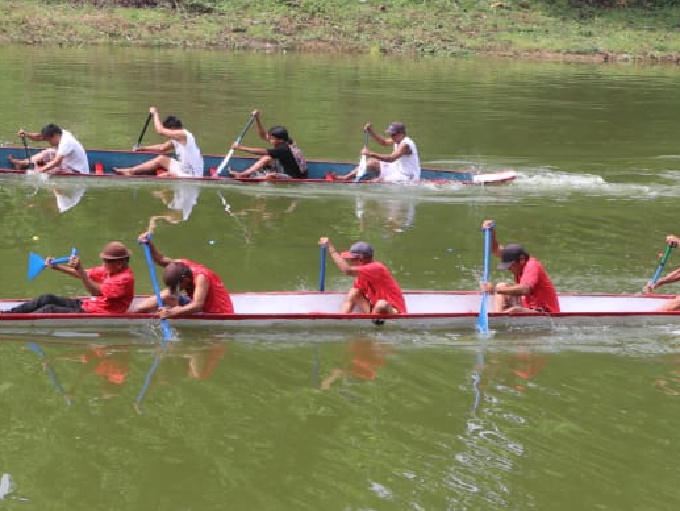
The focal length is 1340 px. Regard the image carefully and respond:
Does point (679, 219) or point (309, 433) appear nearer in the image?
point (309, 433)

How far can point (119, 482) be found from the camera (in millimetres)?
7781

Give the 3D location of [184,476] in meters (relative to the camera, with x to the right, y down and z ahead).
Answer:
(-0.92, 1.30, 7.93)

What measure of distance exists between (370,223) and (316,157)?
3.32m

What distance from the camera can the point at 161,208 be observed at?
1542cm

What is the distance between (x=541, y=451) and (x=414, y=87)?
16.8 meters

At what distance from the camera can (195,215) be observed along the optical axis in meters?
15.3

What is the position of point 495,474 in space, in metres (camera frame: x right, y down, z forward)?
(0.92, 1.31, 8.32)

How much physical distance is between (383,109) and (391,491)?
14.8 metres

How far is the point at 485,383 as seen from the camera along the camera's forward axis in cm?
1003

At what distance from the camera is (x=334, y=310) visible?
11.3 meters

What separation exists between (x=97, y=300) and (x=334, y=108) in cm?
1204

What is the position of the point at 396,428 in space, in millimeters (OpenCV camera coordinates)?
(361, 1134, 8995)

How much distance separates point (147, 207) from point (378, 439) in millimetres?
7269

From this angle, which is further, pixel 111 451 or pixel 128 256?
pixel 128 256

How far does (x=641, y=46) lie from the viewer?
3117 centimetres

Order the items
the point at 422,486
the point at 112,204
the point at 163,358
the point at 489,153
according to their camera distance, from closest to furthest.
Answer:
the point at 422,486 → the point at 163,358 → the point at 112,204 → the point at 489,153

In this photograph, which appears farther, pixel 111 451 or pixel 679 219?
pixel 679 219

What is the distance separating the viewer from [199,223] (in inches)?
587

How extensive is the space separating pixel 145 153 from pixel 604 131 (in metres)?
8.10

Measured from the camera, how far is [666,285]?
1280 cm

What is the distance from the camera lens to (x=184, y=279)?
420 inches

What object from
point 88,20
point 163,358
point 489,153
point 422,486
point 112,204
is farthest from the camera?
point 88,20
